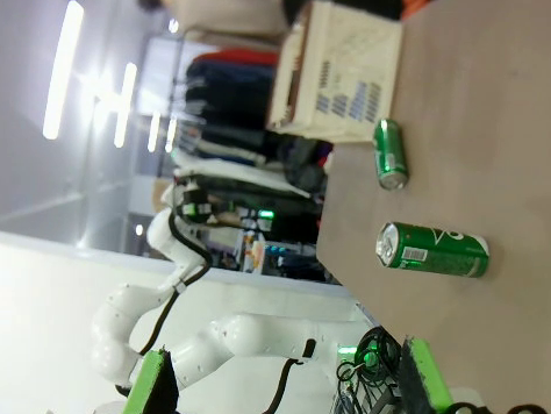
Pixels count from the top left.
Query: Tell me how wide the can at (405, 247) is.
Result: 0.048 metres, roughly.
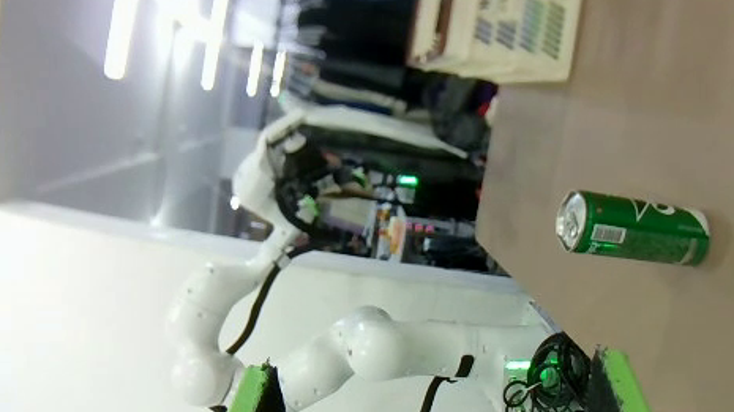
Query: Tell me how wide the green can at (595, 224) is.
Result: 0.048 metres, roughly.
